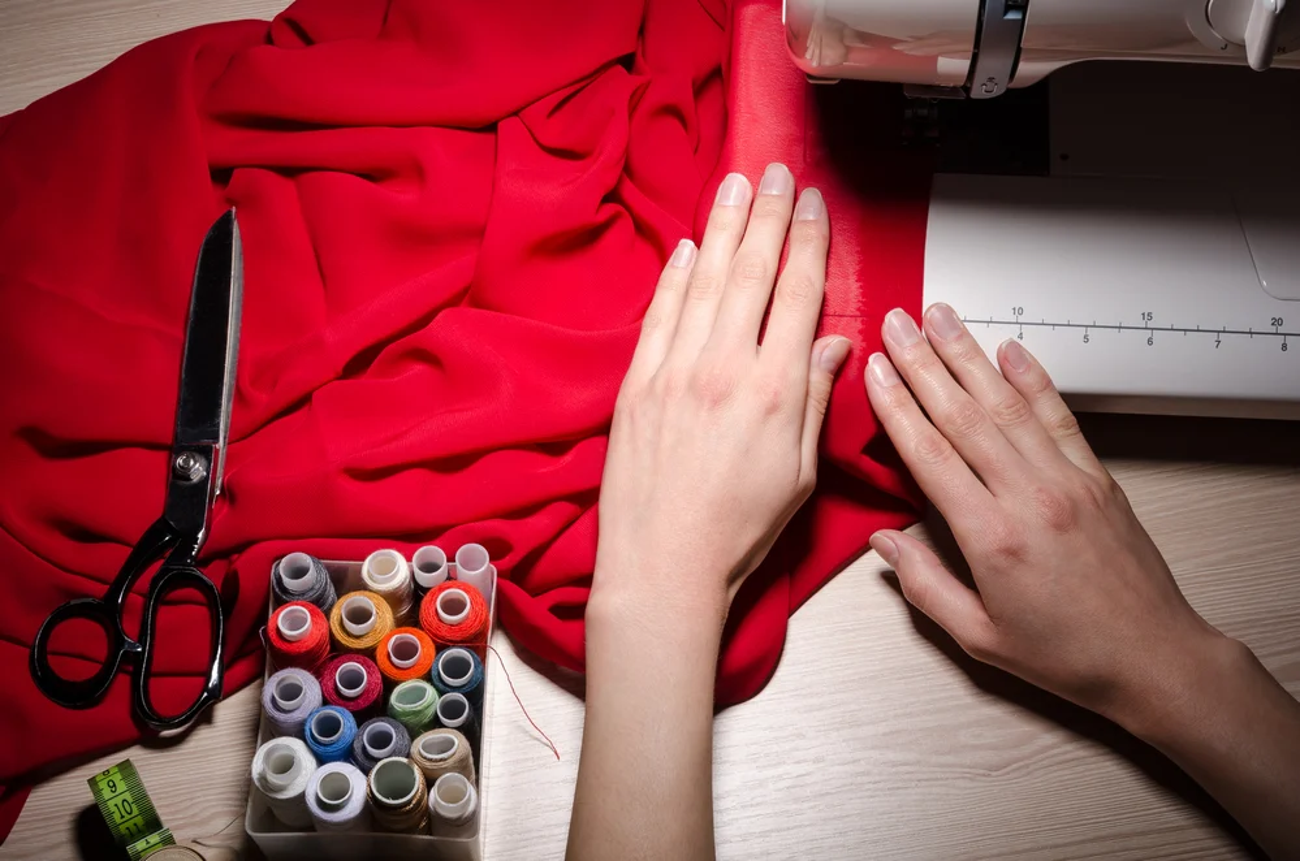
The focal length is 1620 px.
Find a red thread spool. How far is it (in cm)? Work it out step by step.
Position in the image: (456, 615)
Edges: (430, 589), (486, 645)
Size in the image = sqrt((486 - 430)**2 + (645 - 589)**2) = 79 px
Real size ~ 3.2 cm
Distance = focal length * real size / size in the image = 1620 * 3.2 / 79 = 65.6 cm
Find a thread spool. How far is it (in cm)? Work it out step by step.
Position in the image: (285, 779)
Edges: (277, 739), (294, 827)
Size in the image = sqrt((294 - 277)**2 + (827 - 739)**2) = 90 px
Real size ~ 3.4 cm
Distance = focal length * real size / size in the image = 1620 * 3.4 / 90 = 61.2 cm
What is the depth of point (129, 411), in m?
0.683
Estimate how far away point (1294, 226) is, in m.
0.676
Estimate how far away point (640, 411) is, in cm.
66.9
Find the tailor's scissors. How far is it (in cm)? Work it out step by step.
Position in the image: (180, 502)
Edges: (98, 701), (230, 210)
Size in the image = sqrt((230 - 98)**2 + (701 - 210)**2) = 508 px
Real size ~ 20.9 cm
Distance = focal length * real size / size in the image = 1620 * 20.9 / 508 = 66.6 cm
